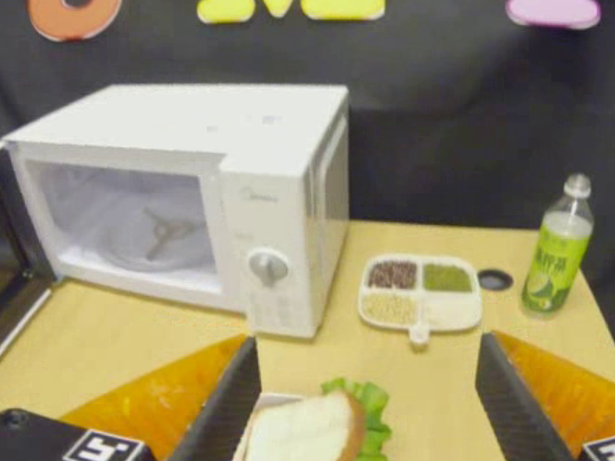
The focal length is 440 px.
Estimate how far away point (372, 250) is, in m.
0.672
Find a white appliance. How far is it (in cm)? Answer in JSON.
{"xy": [163, 220], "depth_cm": 66.9}
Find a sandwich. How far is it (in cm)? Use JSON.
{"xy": [317, 435], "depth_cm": 25.2}
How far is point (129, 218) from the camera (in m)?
0.665
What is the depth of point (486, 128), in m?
0.739
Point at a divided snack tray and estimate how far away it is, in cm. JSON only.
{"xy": [415, 286], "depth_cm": 56.8}
